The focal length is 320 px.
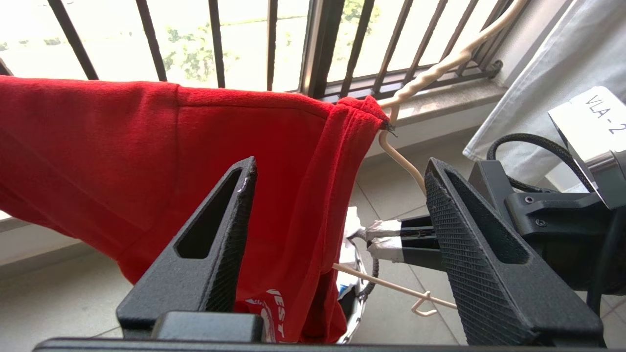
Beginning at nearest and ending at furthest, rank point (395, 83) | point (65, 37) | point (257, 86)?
point (65, 37) → point (257, 86) → point (395, 83)

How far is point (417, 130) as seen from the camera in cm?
121.7

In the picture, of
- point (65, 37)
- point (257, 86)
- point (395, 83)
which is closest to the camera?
point (65, 37)

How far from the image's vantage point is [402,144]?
4.134 ft

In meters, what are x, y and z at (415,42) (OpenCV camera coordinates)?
(0.334, -0.441, 1.016)

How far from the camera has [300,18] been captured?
786 mm

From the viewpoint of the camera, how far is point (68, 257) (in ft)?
3.002

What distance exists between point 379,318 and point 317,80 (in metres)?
0.743

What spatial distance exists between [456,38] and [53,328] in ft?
4.775

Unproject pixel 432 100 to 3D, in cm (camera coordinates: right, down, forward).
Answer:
(44.0, -29.1, 115.6)

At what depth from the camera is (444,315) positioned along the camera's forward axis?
1.002 meters

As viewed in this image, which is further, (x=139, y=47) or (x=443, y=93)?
(x=443, y=93)

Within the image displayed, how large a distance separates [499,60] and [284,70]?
2.973 ft

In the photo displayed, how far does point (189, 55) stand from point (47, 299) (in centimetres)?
77.4

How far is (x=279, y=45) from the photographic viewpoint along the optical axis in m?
0.819

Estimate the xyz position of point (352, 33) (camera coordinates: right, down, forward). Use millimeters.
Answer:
(114, -403, 874)

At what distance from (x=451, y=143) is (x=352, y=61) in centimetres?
76.2

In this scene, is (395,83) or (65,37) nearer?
(65,37)

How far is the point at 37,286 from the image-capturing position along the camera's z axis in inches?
34.69

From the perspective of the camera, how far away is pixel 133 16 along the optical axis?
604mm

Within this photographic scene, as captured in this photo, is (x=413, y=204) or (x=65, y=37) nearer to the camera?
(x=65, y=37)

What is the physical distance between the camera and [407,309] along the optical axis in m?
0.996

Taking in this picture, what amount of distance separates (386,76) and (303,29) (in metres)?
0.390
